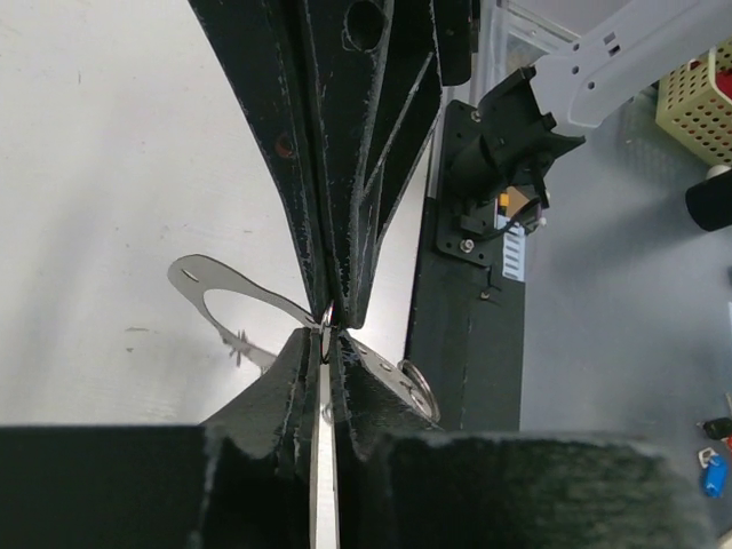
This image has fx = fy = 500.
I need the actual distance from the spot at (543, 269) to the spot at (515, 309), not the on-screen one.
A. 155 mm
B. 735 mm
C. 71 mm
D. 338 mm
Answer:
C
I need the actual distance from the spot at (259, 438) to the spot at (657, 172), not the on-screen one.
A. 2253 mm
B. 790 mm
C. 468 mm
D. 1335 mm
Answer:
B
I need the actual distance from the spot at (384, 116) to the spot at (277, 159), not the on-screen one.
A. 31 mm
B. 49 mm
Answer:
A
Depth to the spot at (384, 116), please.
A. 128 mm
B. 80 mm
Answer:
A
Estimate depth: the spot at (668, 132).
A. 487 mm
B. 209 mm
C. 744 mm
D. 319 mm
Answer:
C
